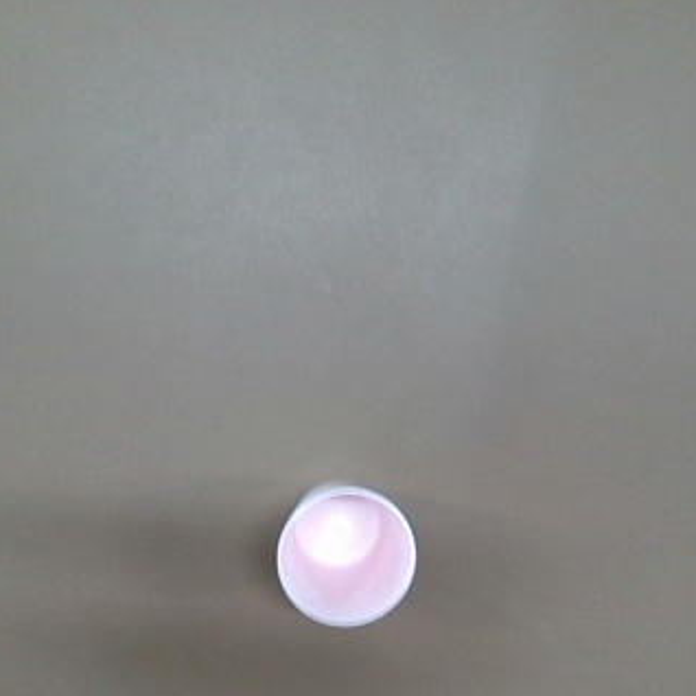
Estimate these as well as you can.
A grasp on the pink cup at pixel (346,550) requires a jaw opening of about 87 mm.
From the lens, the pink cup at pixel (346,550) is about 545 mm away.
